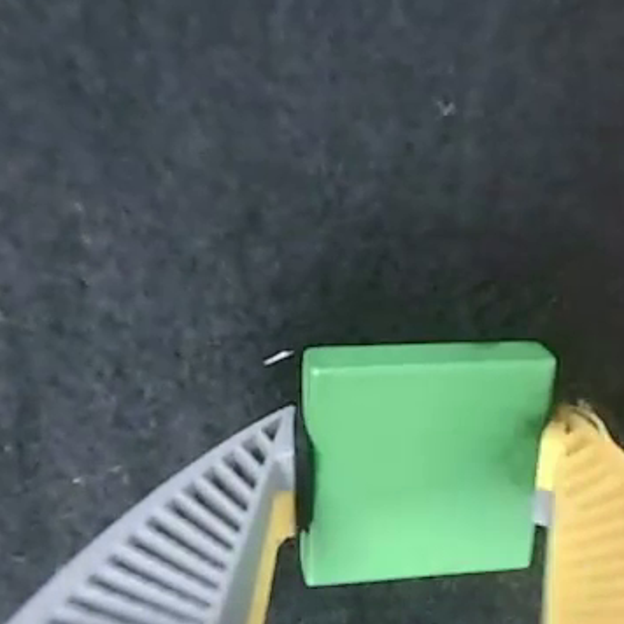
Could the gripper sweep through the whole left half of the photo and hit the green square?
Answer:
no
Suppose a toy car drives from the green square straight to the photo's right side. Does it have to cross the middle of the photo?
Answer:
no
